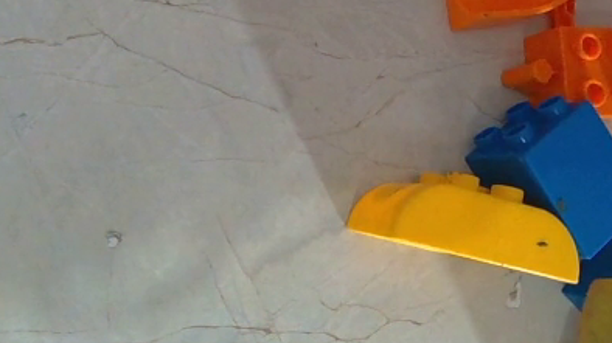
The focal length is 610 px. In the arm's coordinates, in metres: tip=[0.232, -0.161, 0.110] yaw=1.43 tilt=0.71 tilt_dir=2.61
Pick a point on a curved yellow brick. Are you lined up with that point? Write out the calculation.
Curved yellow brick: at (465, 225)
Spot straight below the gripper: (174, 262)
Gap right in the image ≈ 0.076 m
Gap up in the image ≈ 0.010 m
Image right, in the arm's axes = (cos(yaw), sin(yaw)) = (cos(1.43), sin(1.43)) = (0.140, 0.990)
Image up, in the arm's axes = (-sin(yaw), cos(yaw)) = (-0.990, 0.140)
Move = gap right * image right + gap up * image up = 0.076 * (0.140, 0.990) + 0.010 * (-0.990, 0.140) = (0.001, 0.077) m
Goal = tip + move = (0.232, -0.161) + (0.001, 0.077) = (0.233, -0.084) m
Distance to move = sqrt(0.001^2 + 0.077^2) = 0.077 m
Lined up (within 0.02 m)? 0.077 >= 0.02, so no
